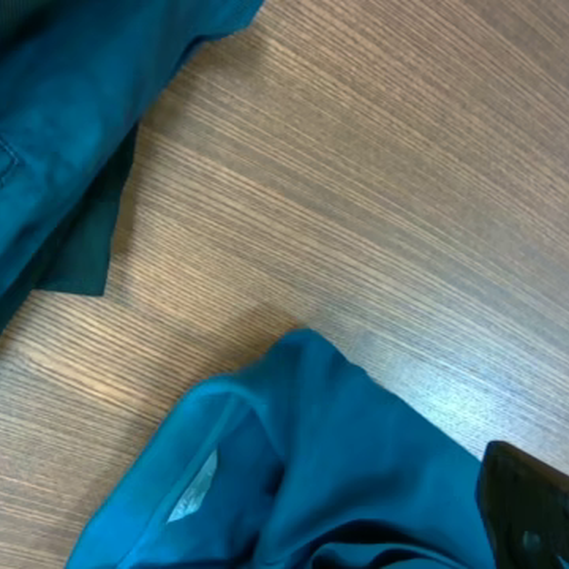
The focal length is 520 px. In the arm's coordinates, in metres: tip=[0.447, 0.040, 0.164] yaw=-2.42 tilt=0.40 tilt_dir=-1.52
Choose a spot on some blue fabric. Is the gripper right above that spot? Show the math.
Blue fabric: pixel (340, 490)
Spot straight below the gripper: (146, 301)
Error right in the image ≈ 0.092 m
Error up in the image ≈ -0.093 m
Image right, in the arm's axes = (cos(yaw), sin(yaw)) = (cos(-2.42), sin(-2.42)) = (-0.751, -0.661)
Image up, in the arm's axes = (-sin(yaw), cos(yaw)) = (0.661, -0.751)
Move = error right * image right + error up * image up = 0.092 * (-0.751, -0.661) + (-0.093) * (0.661, -0.751) = (-0.131, 0.009) m
New position = tip + move = (0.447, 0.040) + (-0.131, 0.009) = (0.316, 0.049) m
Length of the move = sqrt((-0.131)^2 + 0.009^2) = 0.131 m
Lined up (within 0.02 m)? 0.131 >= 0.02, so no
